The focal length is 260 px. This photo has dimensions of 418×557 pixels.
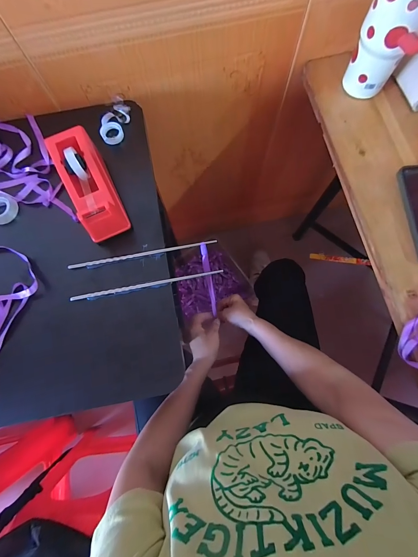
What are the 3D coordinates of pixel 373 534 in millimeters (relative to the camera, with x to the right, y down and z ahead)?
(120, 187, 190)

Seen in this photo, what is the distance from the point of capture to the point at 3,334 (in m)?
0.376

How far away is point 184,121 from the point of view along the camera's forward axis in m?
0.581

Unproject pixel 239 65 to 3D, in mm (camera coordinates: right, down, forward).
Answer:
(58, -402, 489)

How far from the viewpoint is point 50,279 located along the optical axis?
40.8 cm

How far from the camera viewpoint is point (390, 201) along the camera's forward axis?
0.432 m

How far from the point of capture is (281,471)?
0.259 meters

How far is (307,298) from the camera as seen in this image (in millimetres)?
644

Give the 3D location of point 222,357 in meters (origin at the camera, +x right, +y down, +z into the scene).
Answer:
(0.050, 0.303, 1.003)

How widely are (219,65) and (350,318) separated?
733 millimetres

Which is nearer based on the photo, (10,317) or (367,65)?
(10,317)

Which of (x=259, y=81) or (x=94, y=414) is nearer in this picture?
(x=259, y=81)

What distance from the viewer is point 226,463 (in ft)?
0.903

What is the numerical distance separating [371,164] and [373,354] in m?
0.556

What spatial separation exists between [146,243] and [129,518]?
0.333 metres

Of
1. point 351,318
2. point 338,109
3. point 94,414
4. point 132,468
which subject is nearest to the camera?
point 132,468

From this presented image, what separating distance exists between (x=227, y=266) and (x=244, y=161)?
45.0 cm

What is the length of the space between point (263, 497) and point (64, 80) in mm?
648

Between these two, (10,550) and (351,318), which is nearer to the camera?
(10,550)

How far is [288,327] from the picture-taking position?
641mm

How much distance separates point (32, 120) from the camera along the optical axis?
46.6 centimetres

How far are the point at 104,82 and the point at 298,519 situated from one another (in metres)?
0.656

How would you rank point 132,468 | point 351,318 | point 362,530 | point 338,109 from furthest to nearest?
1. point 351,318
2. point 338,109
3. point 132,468
4. point 362,530
